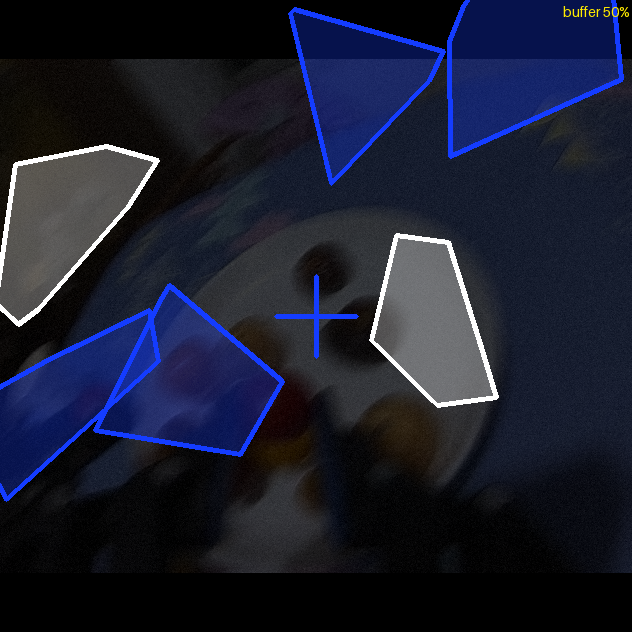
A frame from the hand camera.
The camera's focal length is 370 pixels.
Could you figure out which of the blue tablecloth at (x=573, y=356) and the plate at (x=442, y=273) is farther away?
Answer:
plate
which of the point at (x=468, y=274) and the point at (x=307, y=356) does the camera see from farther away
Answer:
point at (x=307, y=356)
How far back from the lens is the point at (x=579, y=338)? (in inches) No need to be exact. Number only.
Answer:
7
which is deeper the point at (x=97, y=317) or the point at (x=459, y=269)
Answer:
point at (x=97, y=317)
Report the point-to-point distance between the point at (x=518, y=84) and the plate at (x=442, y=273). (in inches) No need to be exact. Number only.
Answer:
13
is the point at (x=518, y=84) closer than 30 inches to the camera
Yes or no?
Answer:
Yes
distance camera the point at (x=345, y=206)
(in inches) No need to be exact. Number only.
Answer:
14
